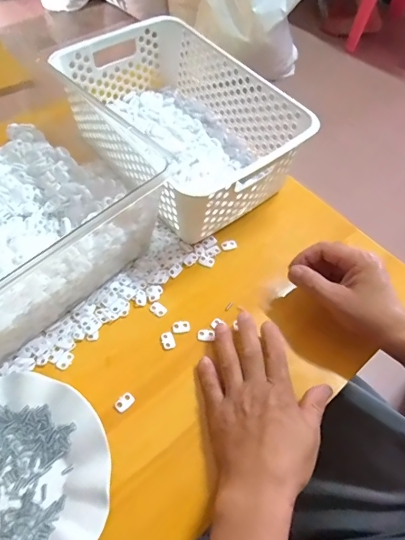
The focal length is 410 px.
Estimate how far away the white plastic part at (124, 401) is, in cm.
40.8
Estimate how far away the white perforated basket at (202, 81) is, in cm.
54.8
